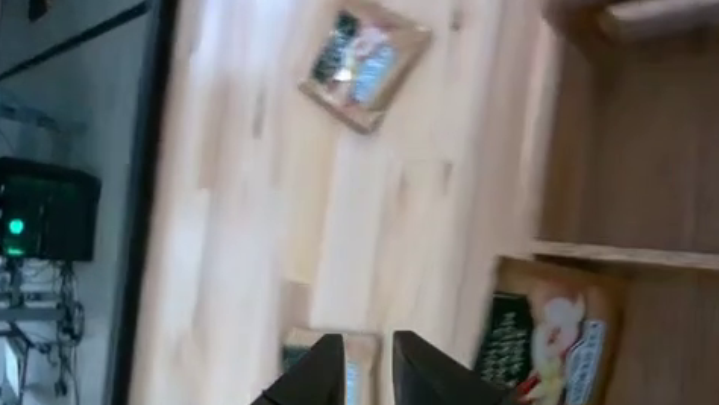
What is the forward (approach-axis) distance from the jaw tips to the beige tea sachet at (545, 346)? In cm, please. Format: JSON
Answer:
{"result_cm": 4.6}
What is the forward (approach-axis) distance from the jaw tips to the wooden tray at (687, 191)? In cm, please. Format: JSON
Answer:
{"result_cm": 7.4}
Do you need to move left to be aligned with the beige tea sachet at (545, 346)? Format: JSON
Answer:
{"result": false}
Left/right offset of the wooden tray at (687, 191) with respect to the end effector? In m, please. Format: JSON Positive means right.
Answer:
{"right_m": 0.117}
